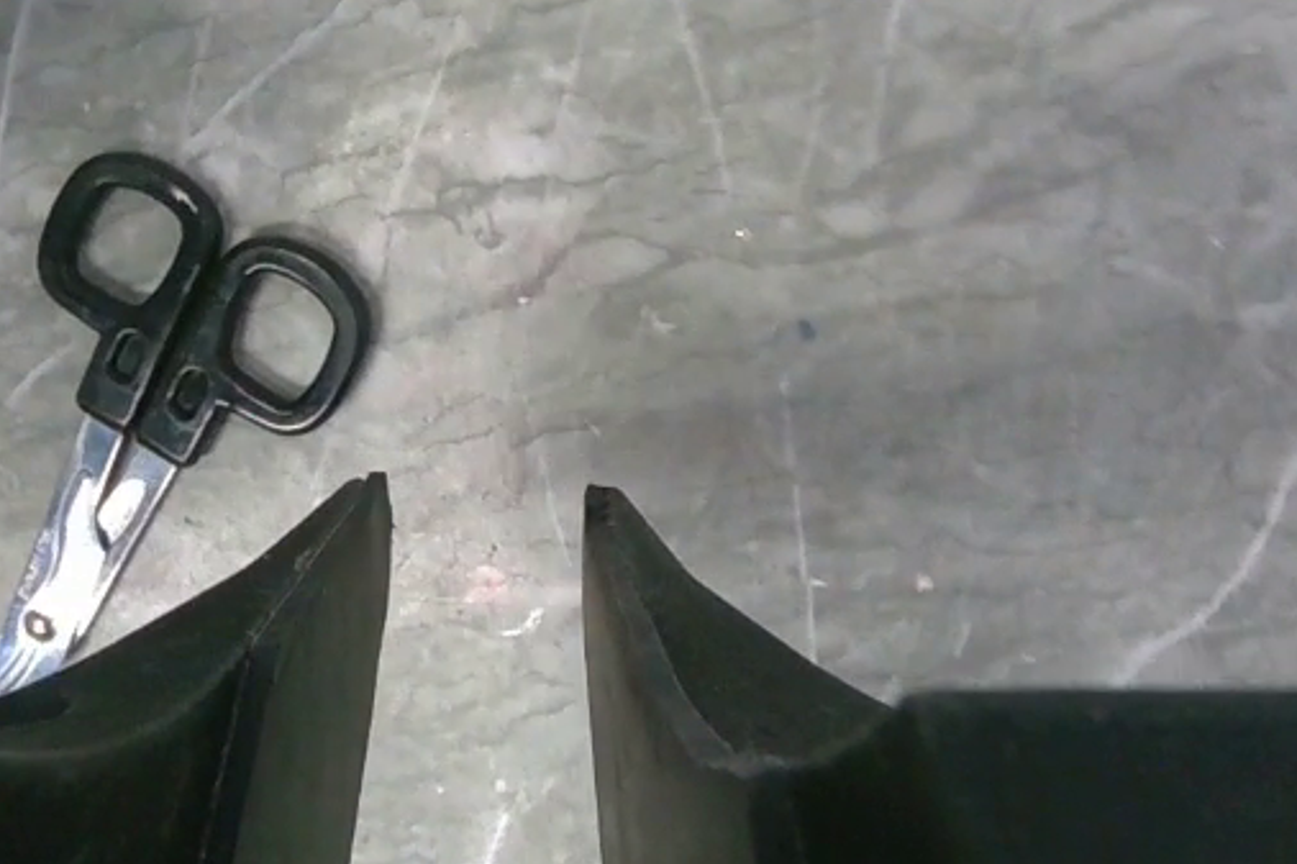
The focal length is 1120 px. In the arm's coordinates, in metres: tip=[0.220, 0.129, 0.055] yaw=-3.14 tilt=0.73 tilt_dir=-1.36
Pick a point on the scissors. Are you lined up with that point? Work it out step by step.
Scissors: at (165, 383)
Going straight down, the gripper lands at: (542, 430)
Error right in the image ~ -0.068 m
Error up in the image ~ 0.007 m
Image right, in the arm's axes = (cos(yaw), sin(yaw)) = (cos(-3.14), sin(-3.14)) = (-1.000, -0.002)
Image up, in the arm's axes = (-sin(yaw), cos(yaw)) = (0.002, -1.000)
Move = error right * image right + error up * image up = -0.068 * (-1.000, -0.002) + 0.007 * (0.002, -1.000) = (0.068, -0.007) m
Goal = tip + move = (0.220, 0.129) + (0.068, -0.007) = (0.288, 0.122) m
Distance to move = sqrt(0.068**2 + (-0.007)**2) = 0.068 m
Lined up (within 0.02 m)? 0.068 >= 0.02, so no
